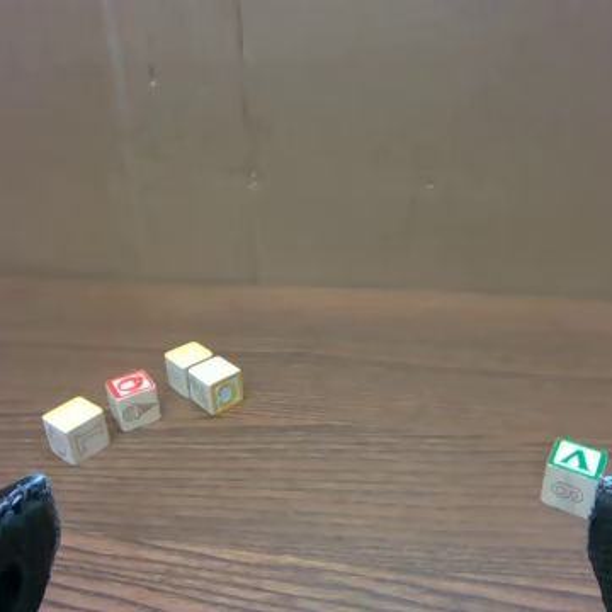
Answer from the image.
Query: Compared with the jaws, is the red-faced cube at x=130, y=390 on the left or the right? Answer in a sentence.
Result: To bring the tool in line with the red-faced cube at x=130, y=390, nudge it left.
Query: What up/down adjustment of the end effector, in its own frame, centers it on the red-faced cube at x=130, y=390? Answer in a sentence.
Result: The up/down offset of the red-faced cube at x=130, y=390 from the tool axis, in the tool frame, is 15.5 cm down.
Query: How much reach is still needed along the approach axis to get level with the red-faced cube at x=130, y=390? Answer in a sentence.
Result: The forward distance from the fingertips along the gripper's axis to the red-faced cube at x=130, y=390 is 27.0 cm.
